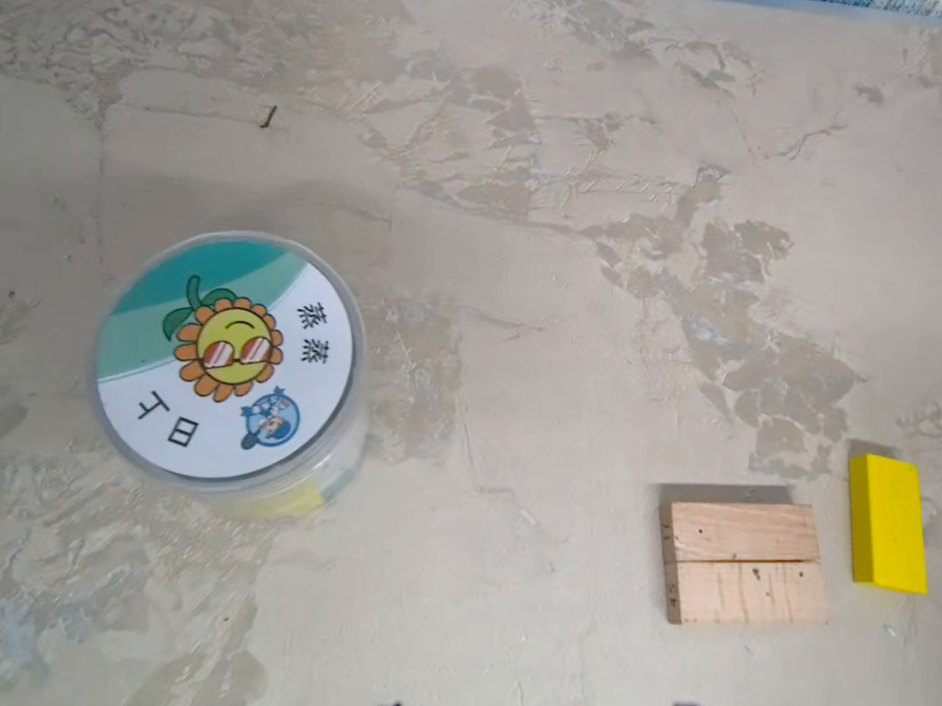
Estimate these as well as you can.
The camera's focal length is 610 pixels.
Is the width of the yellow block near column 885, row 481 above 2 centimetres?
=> Yes.
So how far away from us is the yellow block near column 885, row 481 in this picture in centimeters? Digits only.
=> 31.4
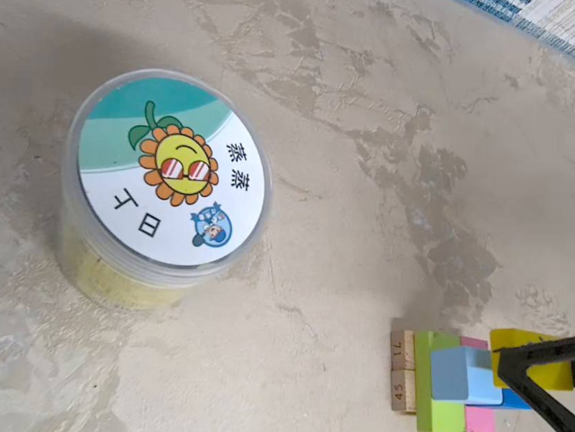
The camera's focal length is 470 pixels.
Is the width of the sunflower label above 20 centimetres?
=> No.
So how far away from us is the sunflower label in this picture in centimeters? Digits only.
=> 18.8
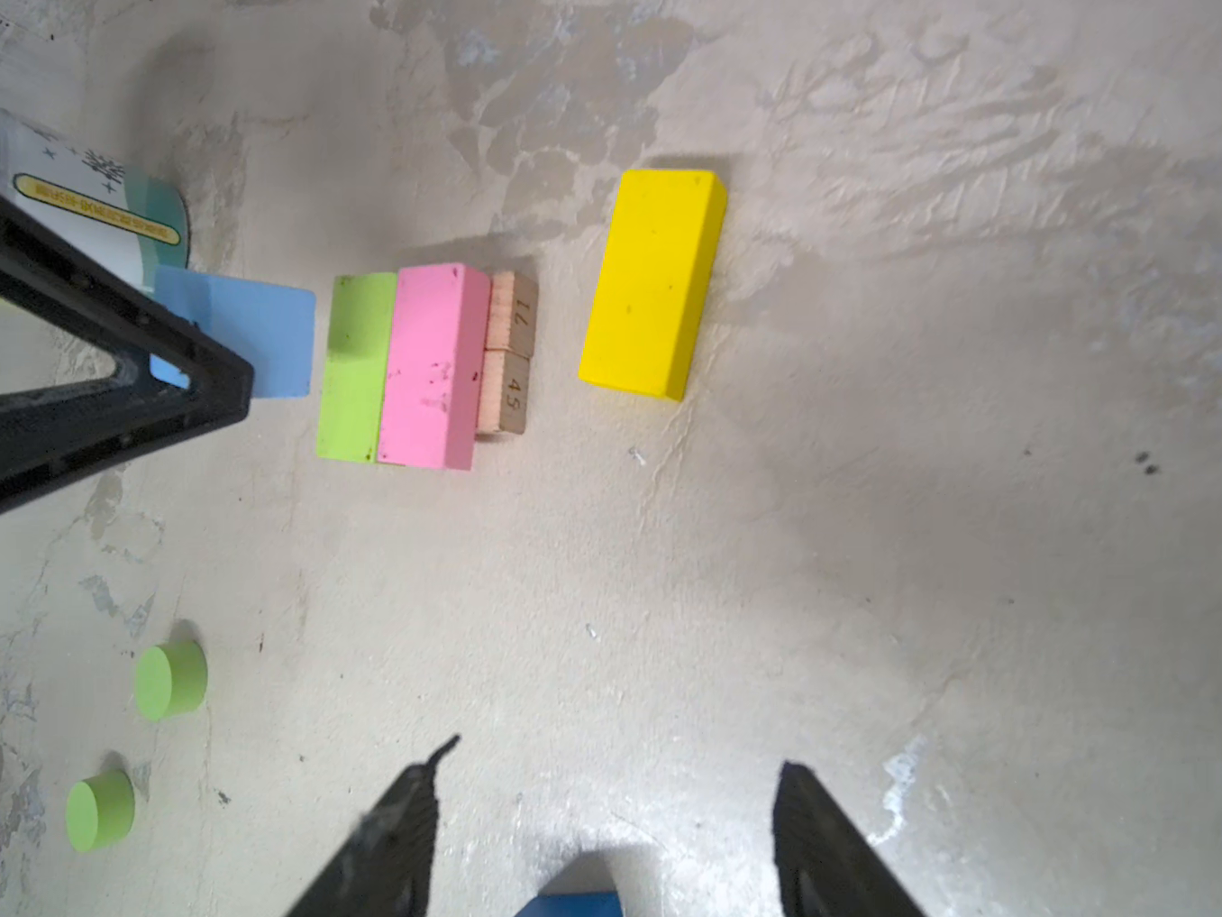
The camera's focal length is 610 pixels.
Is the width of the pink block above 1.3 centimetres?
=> Yes.
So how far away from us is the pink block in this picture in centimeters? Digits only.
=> 19.2
